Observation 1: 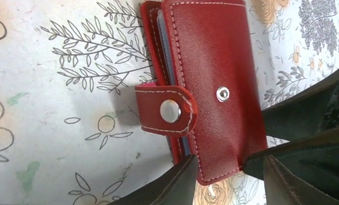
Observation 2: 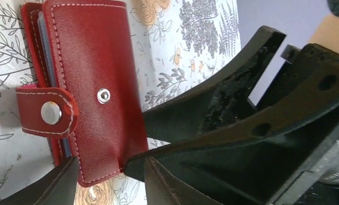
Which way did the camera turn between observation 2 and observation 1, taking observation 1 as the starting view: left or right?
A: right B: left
A
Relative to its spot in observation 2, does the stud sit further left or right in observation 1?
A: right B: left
A
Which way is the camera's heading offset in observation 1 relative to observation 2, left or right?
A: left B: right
A
